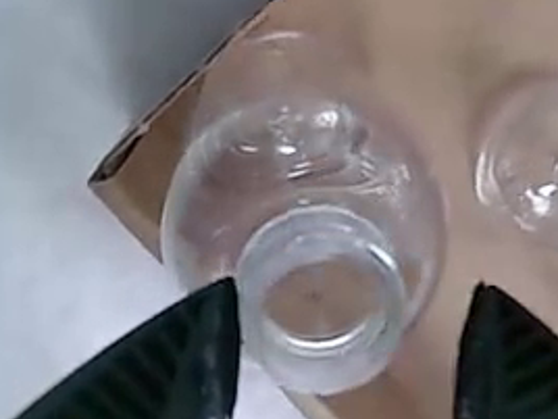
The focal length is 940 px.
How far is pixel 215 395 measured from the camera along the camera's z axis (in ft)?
0.419

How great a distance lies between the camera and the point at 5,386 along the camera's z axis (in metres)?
0.233

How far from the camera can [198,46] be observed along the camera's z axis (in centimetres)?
21.5

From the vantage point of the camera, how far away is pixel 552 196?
22.1 cm

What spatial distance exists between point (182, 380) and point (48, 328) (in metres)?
0.120

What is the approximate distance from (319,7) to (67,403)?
126mm

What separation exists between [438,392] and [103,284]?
0.282 ft

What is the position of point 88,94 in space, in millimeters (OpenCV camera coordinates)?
(-44, -26, 217)

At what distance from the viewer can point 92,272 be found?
0.227m

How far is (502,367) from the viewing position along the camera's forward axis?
116mm

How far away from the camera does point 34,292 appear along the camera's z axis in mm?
228

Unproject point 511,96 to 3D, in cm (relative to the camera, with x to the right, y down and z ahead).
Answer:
(5.3, -2.6, 21.6)

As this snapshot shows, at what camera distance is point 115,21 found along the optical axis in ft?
0.699

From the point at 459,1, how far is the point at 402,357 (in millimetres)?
85

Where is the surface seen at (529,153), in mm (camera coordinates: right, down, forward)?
(58, -13, 219)

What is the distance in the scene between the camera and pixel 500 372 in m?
0.116
